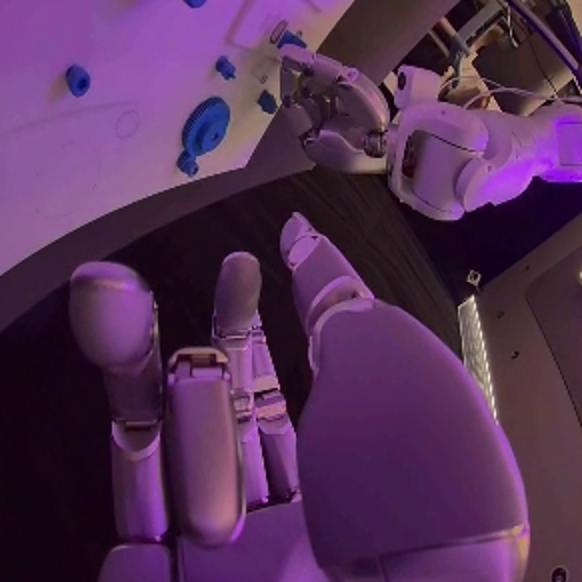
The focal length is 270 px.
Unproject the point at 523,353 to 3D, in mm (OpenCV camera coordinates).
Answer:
(1729, 310, 1527)

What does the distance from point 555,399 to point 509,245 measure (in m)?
1.581

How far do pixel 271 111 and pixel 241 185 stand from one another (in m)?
0.193

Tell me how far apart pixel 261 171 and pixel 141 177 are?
305 mm

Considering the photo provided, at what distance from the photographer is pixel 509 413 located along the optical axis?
1.347m

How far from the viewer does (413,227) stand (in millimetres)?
2689

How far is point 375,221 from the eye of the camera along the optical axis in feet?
6.814

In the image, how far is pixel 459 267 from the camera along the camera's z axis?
2566 mm

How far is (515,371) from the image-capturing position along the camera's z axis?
4.933 feet

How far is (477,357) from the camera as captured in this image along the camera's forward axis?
1.949m

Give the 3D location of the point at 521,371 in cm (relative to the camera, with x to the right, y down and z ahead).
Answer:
(164.6, 40.3, 145.6)

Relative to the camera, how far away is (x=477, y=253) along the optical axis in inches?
95.86

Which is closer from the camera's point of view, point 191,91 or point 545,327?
point 191,91

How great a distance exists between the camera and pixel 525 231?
82.87 inches

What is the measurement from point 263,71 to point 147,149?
0.149 meters

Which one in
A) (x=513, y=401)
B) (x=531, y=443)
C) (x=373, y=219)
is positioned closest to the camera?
(x=531, y=443)

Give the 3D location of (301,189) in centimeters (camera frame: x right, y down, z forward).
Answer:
(5.3, -46.9, 152.4)

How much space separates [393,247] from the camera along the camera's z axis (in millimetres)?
2105

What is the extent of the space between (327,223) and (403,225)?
1361mm

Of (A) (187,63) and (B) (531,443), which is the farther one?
(B) (531,443)

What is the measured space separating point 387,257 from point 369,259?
29.7cm

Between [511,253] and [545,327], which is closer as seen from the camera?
[545,327]

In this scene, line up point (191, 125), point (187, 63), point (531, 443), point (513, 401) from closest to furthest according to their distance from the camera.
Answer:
point (187, 63)
point (191, 125)
point (531, 443)
point (513, 401)
